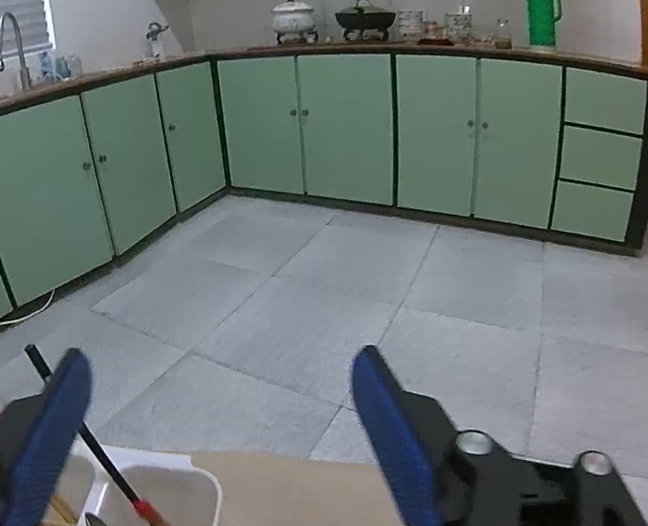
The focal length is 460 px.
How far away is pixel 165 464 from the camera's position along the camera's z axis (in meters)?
0.258

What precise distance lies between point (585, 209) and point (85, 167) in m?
2.021

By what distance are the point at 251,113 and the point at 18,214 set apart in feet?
4.157

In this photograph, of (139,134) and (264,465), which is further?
(139,134)

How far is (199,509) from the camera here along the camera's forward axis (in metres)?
0.261

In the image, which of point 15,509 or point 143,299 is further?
point 143,299

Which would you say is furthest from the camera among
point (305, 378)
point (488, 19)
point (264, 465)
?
point (488, 19)

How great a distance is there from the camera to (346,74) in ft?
6.204

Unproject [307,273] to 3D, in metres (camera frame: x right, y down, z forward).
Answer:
(-0.062, 0.037, 1.702)

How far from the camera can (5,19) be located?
1334 mm

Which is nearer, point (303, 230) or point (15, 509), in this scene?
point (15, 509)

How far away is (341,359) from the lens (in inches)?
50.63

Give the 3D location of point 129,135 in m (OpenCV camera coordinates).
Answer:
(-0.782, -0.524, 1.695)

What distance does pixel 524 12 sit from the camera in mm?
1874

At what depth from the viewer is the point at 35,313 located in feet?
4.711

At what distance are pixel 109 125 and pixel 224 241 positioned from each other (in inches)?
27.53

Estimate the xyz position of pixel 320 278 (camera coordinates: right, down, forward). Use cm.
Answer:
(-1.2, 5.6, 167.9)

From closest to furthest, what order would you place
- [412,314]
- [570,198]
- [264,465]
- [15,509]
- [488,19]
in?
[15,509]
[264,465]
[412,314]
[570,198]
[488,19]

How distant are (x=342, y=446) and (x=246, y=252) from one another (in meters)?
1.038

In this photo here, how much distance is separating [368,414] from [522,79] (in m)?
1.826

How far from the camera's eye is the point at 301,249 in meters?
1.864

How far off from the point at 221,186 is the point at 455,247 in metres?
1.273

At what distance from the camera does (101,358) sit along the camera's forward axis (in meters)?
1.258
